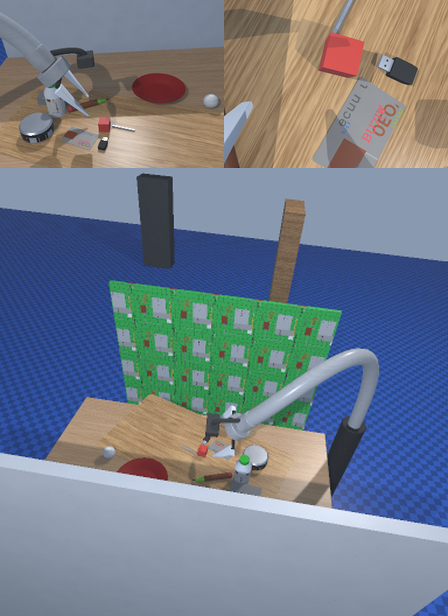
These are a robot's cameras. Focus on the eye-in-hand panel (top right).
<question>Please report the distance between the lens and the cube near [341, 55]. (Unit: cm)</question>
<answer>15.1</answer>
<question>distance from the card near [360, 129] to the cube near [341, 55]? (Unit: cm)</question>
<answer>7.1</answer>
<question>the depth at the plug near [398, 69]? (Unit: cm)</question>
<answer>18.0</answer>
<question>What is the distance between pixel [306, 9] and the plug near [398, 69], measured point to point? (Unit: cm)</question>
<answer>9.8</answer>
